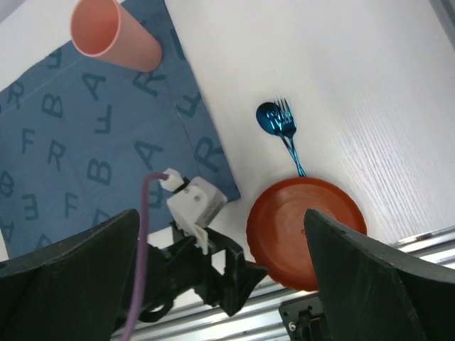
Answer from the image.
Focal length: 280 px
**If the gripper moves right in the camera's view, relative to the cup is it heading away from it or toward it?**
Away from it.

**Should a stitched panorama frame go on the left or right edge to reveal more space on the side of the gripper opposite the cup?**
Right.

